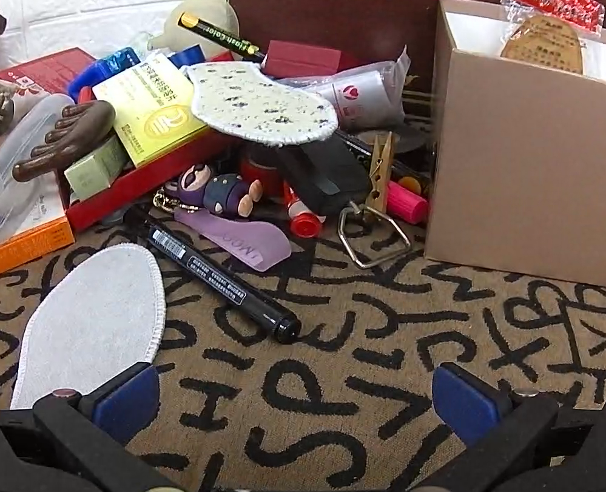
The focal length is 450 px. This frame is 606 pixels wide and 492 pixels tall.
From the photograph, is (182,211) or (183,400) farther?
(182,211)

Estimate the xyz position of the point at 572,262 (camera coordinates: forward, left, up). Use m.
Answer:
(0.222, -0.151, -0.008)

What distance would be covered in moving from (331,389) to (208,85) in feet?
0.711

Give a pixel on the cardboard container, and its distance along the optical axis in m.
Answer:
(590,193), 0.194 m

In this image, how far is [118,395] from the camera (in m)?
0.102

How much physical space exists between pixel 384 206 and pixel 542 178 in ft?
0.326

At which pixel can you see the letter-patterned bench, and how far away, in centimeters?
[408,351], 19.3 centimeters

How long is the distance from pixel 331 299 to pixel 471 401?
12.5 centimetres

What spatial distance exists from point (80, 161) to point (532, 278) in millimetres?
271

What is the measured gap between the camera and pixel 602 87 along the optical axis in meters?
0.161

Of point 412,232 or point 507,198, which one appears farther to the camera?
point 412,232

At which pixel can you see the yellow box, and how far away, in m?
(150, 108), 0.296 m

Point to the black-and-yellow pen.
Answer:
(218, 34)

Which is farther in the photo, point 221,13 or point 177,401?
point 221,13

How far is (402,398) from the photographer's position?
0.564 ft

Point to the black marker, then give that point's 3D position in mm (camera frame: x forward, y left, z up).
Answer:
[223, 281], at (216, 38, -17)

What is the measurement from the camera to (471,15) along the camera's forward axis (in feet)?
1.217

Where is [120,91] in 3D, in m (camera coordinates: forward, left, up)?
(0.313, 0.139, 0.118)

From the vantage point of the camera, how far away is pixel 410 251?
256mm

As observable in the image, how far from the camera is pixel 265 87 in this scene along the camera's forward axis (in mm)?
286

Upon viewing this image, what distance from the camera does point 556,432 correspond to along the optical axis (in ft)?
0.238

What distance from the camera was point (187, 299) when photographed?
0.737 feet

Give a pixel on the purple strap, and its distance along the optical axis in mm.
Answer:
(247, 241), 249 mm
